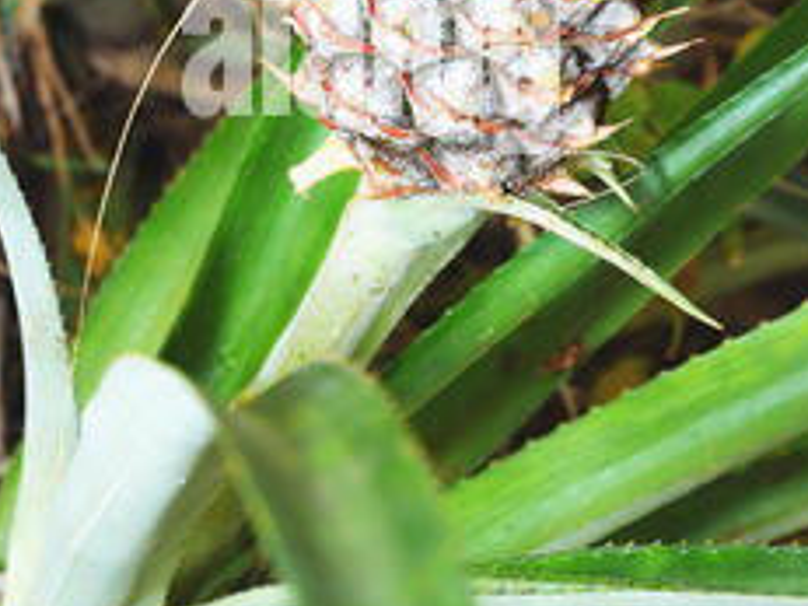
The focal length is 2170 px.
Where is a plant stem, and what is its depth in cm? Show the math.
Location: (372, 278)
Edges: (253, 390), (452, 197)
Size in pixels = sqrt((452 - 253)^2 + (390 - 197)^2) = 277 px
Physical size: about 8.4 cm
Depth = focal length * physical size / size in pixels = 2170 * 8.4 / 277 = 65.8 cm
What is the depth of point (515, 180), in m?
0.607
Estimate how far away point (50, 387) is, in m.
0.641
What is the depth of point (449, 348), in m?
0.697
